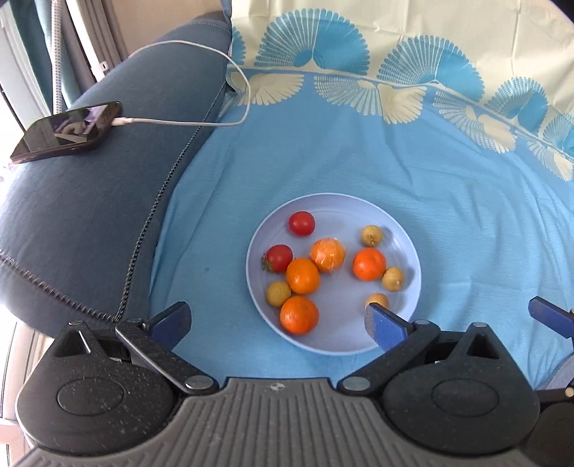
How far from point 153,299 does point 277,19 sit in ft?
1.93

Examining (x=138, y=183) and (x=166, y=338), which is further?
(x=138, y=183)

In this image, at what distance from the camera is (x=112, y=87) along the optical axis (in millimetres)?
273

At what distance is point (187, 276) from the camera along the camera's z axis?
30.1 centimetres

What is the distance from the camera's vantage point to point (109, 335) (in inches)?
3.24

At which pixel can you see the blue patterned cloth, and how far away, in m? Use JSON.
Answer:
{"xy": [359, 157], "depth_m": 0.401}

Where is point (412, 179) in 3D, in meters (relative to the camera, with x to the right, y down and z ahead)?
(0.209, -0.096, 0.379)

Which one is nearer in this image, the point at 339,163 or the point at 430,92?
the point at 339,163

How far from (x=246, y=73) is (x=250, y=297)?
494mm

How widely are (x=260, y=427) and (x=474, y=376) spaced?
0.06 meters

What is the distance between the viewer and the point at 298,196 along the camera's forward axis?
360mm

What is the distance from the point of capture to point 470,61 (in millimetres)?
411

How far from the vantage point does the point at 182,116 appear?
1.140ft

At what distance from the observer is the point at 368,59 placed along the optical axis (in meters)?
0.48

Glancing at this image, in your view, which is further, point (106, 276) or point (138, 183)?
point (138, 183)

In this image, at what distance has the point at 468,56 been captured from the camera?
0.40 m

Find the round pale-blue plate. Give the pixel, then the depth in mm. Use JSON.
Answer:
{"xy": [402, 236], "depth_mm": 301}

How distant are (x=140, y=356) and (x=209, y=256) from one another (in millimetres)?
249

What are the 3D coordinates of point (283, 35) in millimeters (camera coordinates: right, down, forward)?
(9, -454, 464)
